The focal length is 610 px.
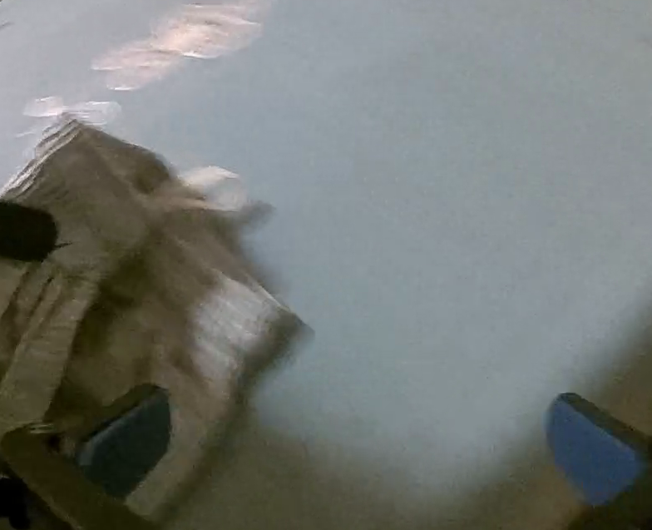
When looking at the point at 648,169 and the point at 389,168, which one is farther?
the point at 389,168

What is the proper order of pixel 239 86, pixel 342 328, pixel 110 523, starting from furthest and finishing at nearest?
1. pixel 239 86
2. pixel 342 328
3. pixel 110 523

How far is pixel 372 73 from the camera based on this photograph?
38.7 cm

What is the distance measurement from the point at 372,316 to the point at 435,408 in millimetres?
51

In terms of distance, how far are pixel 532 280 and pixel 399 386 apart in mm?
71

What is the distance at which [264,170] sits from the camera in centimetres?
34.3

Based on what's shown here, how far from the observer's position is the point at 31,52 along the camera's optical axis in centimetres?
61.6

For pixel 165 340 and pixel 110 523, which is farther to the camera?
pixel 165 340

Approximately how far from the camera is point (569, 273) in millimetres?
243

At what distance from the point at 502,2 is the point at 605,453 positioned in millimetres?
400

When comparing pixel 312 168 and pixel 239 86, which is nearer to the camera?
pixel 312 168

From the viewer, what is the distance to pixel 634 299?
0.750 feet

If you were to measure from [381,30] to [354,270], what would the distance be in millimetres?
230

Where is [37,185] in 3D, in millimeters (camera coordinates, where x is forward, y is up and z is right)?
(216, 29, -109)

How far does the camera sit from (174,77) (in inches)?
18.14

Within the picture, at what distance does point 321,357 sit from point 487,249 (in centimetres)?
8.6

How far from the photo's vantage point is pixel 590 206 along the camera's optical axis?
264 mm

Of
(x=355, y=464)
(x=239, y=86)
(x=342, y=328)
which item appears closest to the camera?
(x=355, y=464)

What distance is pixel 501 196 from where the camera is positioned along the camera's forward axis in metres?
0.283

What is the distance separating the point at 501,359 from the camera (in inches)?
8.90

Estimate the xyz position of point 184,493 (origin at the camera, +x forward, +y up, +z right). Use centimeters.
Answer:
(21.7, -8.5, -5.3)

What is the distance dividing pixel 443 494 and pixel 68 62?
0.537 m

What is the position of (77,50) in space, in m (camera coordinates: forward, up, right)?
(0.570, 0.216, -0.255)
